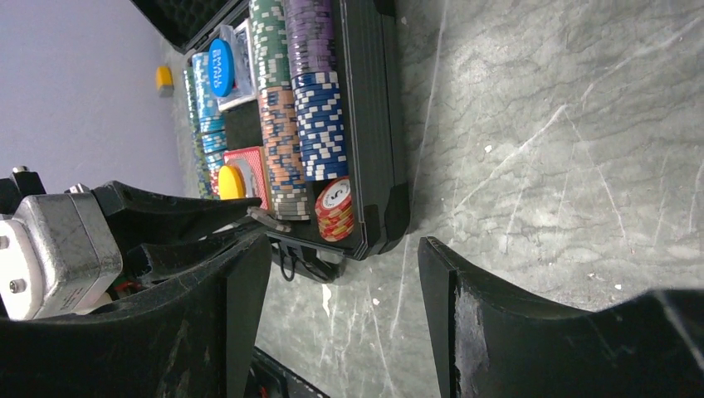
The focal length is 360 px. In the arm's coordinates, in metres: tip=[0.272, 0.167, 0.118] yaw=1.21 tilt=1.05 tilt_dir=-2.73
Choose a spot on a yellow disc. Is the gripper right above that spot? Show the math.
Yellow disc: pixel (231, 182)
Where the gripper would land: (490, 205)
Offset right in the image ≈ -0.215 m
Offset up in the image ≈ -0.003 m
Image right, in the arm's axes = (cos(yaw), sin(yaw)) = (cos(1.21), sin(1.21)) = (0.353, 0.936)
Image up, in the arm's axes = (-sin(yaw), cos(yaw)) = (-0.936, 0.353)
Move = offset right · image right + offset up · image up = -0.215 · (0.353, 0.936) + (-0.003) · (-0.936, 0.353) = (-0.073, -0.202) m
Target = tip + move = (0.272, 0.167) + (-0.073, -0.202) = (0.199, -0.035) m
Length of the move = √((-0.073)² + (-0.202)²) = 0.215 m
Lined up (within 0.02 m)? 0.215 ≥ 0.02, so no
